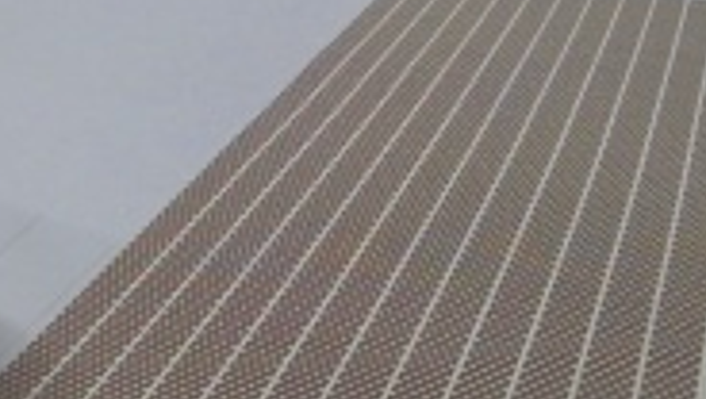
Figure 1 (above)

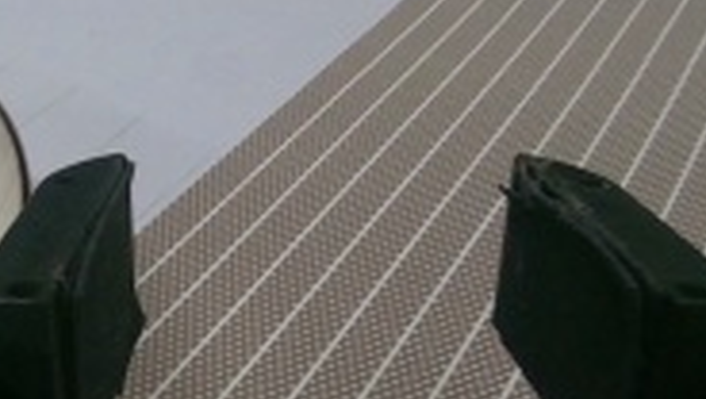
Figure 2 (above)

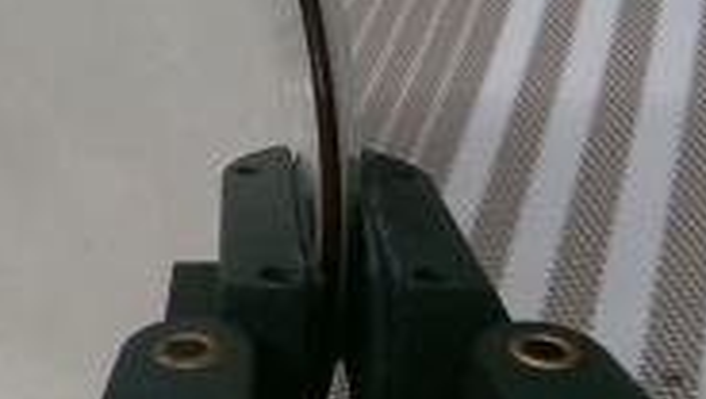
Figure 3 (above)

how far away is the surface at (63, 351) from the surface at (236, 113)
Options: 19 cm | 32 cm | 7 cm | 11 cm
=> 7 cm
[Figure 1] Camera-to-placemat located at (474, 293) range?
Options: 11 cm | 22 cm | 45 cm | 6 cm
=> 22 cm
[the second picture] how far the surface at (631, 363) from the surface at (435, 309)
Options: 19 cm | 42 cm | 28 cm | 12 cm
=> 12 cm
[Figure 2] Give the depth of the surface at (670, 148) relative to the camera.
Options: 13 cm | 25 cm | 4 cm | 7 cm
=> 25 cm
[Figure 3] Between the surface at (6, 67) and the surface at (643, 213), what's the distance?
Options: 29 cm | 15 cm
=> 15 cm
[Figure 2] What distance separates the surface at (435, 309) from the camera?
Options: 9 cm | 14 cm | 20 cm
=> 20 cm
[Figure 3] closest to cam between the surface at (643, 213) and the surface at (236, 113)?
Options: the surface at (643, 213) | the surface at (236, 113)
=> the surface at (236, 113)
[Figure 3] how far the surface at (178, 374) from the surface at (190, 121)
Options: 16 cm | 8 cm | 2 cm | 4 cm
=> 8 cm
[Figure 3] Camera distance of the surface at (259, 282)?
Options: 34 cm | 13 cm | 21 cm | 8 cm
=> 8 cm
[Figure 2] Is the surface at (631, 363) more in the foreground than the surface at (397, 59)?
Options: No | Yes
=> Yes
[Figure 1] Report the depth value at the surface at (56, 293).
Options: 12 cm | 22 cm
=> 22 cm
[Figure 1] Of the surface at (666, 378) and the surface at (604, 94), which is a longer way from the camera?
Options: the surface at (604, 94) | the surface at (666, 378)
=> the surface at (604, 94)
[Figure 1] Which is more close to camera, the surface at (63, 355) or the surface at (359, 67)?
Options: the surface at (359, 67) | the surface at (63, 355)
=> the surface at (63, 355)
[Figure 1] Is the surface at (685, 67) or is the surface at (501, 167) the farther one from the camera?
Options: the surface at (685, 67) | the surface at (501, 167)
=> the surface at (685, 67)
